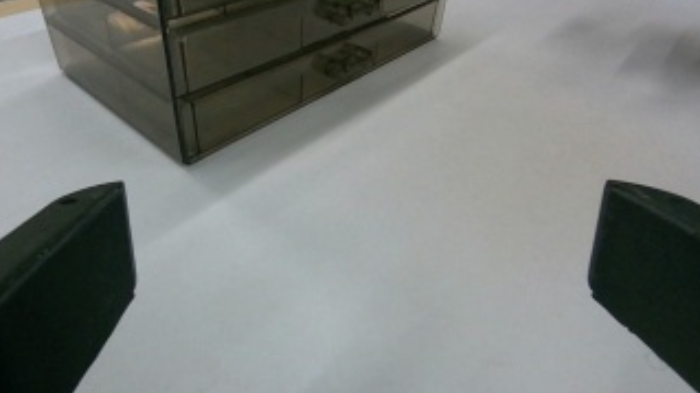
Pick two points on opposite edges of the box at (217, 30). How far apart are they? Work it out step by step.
Actual span ≈ 26.0 cm
Endpoints: (49, 30), (437, 30)
Span in pixels = 437 − 49 = 388 px
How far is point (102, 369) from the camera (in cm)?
15.0
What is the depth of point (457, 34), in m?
0.382
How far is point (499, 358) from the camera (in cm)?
15.9
